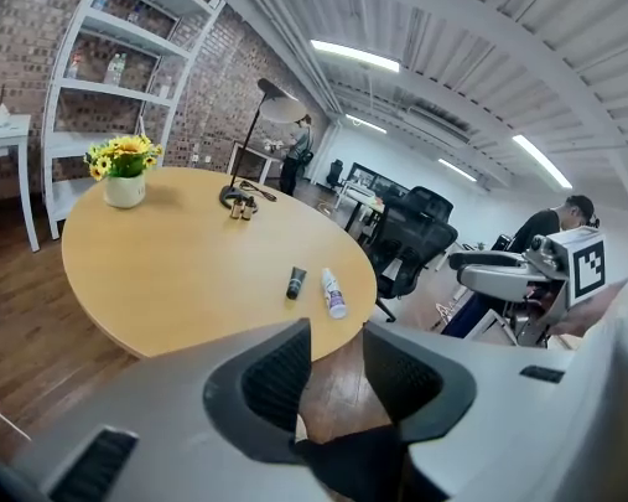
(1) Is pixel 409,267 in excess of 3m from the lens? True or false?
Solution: false
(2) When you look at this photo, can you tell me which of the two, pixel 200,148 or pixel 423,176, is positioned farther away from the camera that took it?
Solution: pixel 423,176
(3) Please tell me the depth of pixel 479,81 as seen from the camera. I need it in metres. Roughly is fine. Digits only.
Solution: 1.3
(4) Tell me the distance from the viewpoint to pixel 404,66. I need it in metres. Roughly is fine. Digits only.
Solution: 1.9
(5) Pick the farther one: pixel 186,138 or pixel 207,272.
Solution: pixel 186,138
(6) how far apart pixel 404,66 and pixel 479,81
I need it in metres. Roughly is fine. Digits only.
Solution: 1.2
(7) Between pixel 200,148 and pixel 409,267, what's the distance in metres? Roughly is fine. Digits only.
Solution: 3.0
